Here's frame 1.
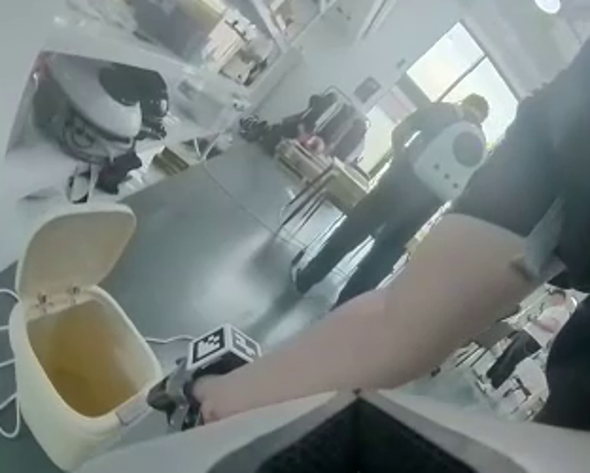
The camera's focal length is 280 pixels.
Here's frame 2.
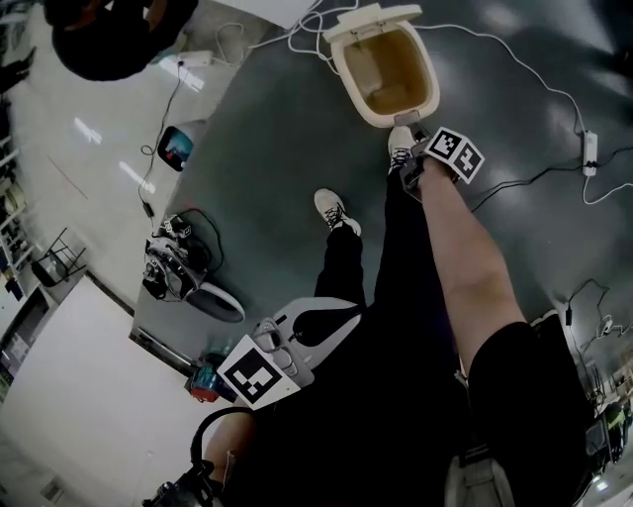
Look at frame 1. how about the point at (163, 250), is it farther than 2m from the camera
no
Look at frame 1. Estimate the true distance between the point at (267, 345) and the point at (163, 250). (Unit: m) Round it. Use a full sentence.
A string stretched from the point at (267, 345) to the point at (163, 250) would measure 0.7m.
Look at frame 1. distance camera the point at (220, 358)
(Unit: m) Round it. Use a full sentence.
The point at (220, 358) appears at a camera distance of 0.3m.
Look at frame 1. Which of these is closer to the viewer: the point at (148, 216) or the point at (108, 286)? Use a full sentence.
Of the point at (148, 216) and the point at (108, 286), the one in front from the camera's view is the point at (108, 286).
